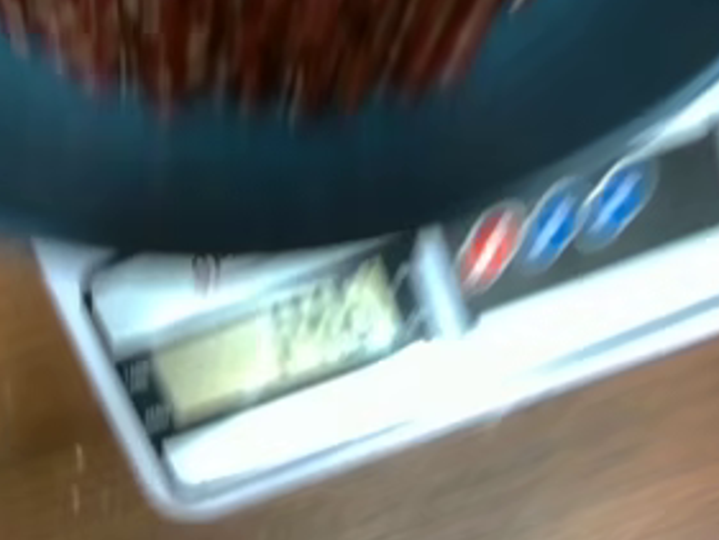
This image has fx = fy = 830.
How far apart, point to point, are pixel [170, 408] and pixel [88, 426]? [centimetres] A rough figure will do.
That's roughly 3 centimetres.
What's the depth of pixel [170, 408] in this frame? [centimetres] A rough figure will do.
It's 18 centimetres away.
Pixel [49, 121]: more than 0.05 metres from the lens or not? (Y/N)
Y
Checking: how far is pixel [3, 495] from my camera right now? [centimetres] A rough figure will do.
About 20 centimetres from the camera.
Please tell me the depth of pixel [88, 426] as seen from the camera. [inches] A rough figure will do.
It's roughly 8 inches from the lens.
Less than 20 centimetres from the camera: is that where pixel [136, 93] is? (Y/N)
Y
